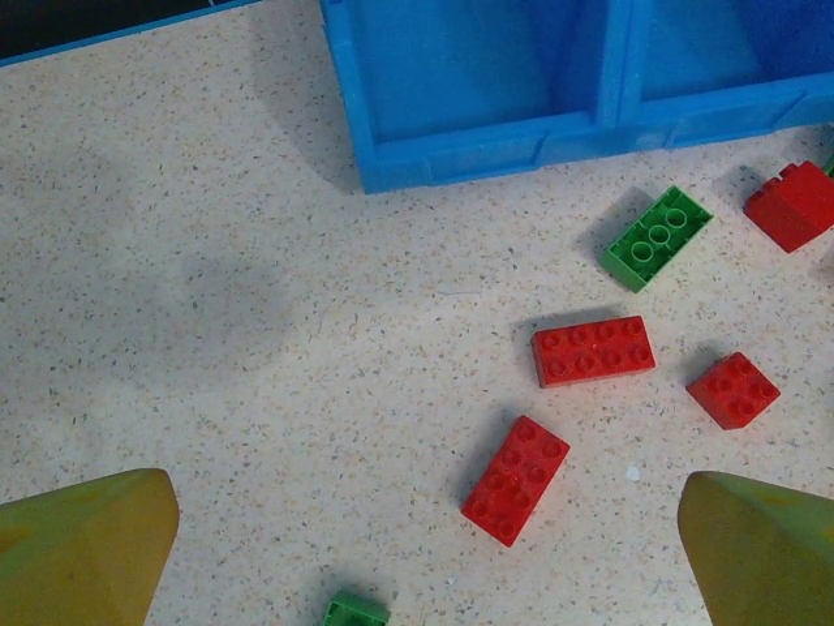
Input: Tell me which is closer to the gripper: the small red brick at (734, 389) or the long red brick at (517, 479).
Output: The long red brick.
Input: lateral offset of the light green brick at (658, 235) from the gripper fingers? (in meters) Roughly is fine.
Output: Right 0.15 m.
Input: Forward gap along the gripper's pointing direction between gripper tips and the light green brick at (658, 235)? (in meters) Roughly is fine.
Output: 0.24 m.
